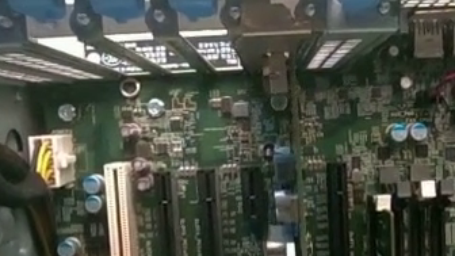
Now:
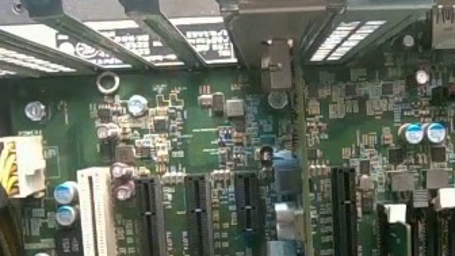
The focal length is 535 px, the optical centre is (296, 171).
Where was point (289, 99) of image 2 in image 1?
[287, 102]
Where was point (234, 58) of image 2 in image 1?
[240, 66]
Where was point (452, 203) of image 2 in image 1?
[433, 194]
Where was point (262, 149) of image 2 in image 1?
[264, 146]
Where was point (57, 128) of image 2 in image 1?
[85, 127]
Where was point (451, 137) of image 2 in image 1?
[433, 135]
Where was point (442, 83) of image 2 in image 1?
[424, 87]
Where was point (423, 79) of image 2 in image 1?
[407, 84]
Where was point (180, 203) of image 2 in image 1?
[193, 194]
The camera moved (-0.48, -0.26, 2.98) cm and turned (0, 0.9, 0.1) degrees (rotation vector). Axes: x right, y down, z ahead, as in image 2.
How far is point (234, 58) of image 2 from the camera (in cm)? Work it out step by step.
In image 1: (240, 66)
Lens distortion: small
Corrected for the turn = (240, 66) rotated by (0, -0.9, -0.1) degrees = (231, 66)
Shift in y = 66 - 58 = 8 px, too small to triangulate
Estimated depth ~ 21.6 cm
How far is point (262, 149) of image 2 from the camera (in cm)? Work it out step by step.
In image 1: (264, 146)
Lens distortion: small
Corrected for the turn = (264, 146) rotated by (0, -0.9, -0.1) degrees = (256, 146)
Shift in x = 256 - 262 = -6 px, too small to triangulate
Estimated depth ~ 22.7 cm
